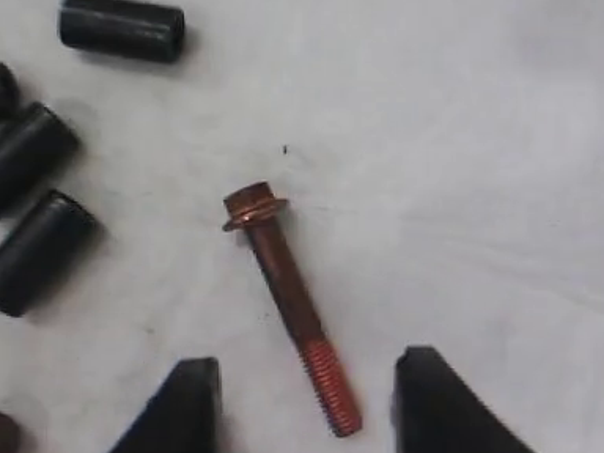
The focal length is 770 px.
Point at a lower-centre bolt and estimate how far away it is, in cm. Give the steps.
Position in the image: (288, 304)
Edges: (241, 189), (361, 414)
Apparent size = sqrt((361 - 241)^2 + (414 - 189)^2) = 255 px
Real size ≈ 6.4 cm
Depth = focal length * real size / apparent size = 770 * 6.4 / 255 = 19.3 cm
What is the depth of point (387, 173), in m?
0.20
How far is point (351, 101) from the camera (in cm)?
20.6
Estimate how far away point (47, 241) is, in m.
0.19
